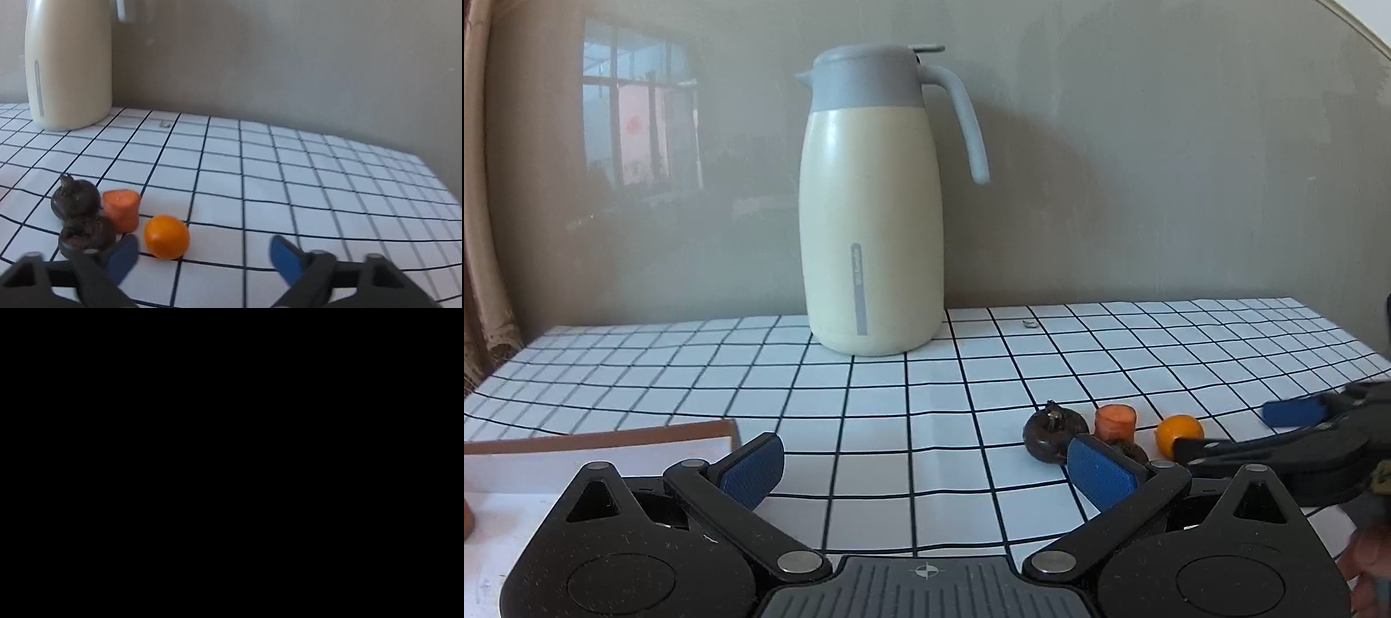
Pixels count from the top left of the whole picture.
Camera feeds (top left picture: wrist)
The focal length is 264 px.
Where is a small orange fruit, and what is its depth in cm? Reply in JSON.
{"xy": [167, 236], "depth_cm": 17.3}
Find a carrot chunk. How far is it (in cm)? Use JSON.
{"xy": [121, 209], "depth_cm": 19.2}
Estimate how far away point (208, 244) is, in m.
0.202
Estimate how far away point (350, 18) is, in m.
0.318
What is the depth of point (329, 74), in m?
0.375
